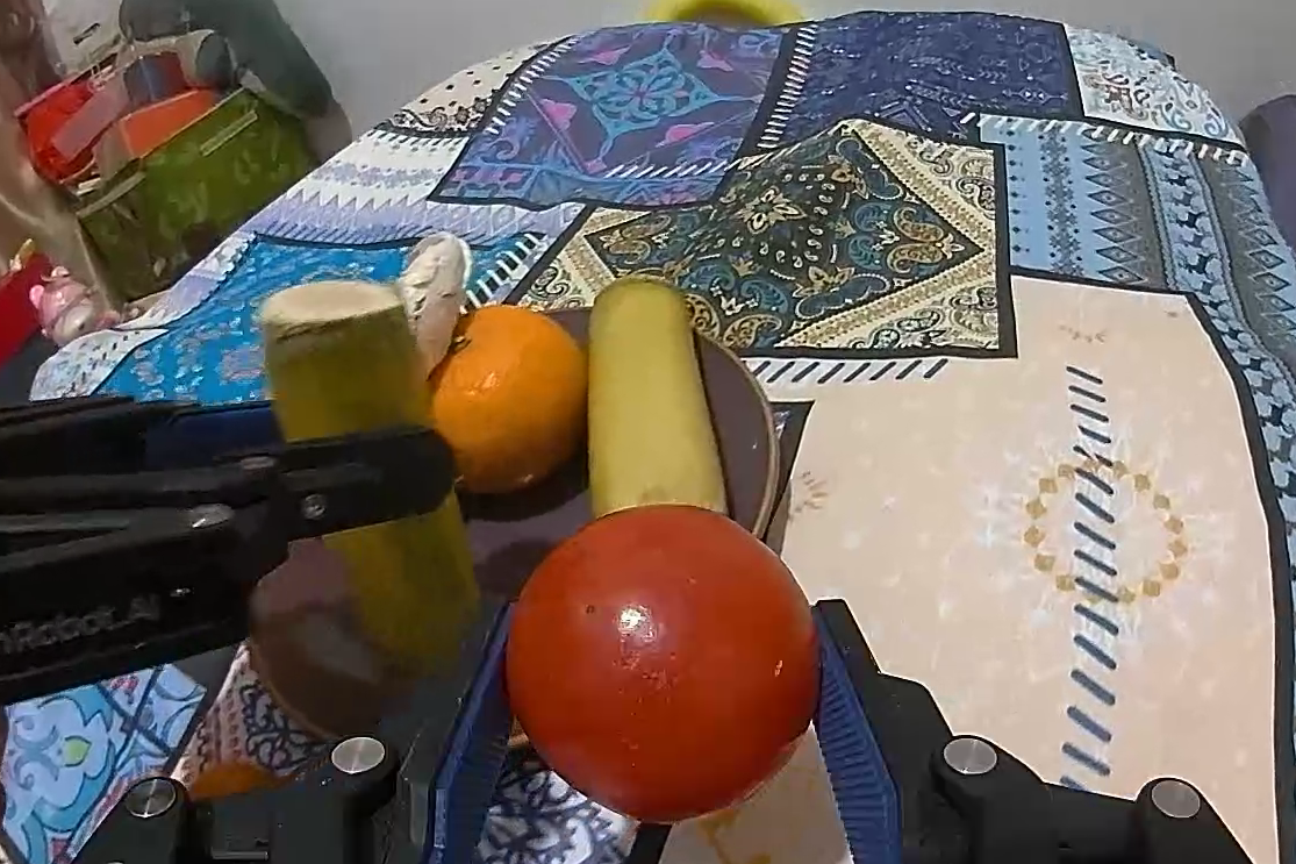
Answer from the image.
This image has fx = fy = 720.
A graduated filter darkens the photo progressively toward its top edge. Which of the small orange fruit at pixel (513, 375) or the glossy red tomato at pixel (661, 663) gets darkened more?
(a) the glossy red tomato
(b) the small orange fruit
b
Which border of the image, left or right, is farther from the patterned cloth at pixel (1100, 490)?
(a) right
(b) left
b
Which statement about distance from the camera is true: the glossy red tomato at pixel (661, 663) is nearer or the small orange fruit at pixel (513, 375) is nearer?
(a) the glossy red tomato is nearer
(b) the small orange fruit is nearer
a
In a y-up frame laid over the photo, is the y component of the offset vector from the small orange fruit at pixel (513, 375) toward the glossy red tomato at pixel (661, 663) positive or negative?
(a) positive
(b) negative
b
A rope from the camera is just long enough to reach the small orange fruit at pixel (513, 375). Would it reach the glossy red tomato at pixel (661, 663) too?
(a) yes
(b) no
a
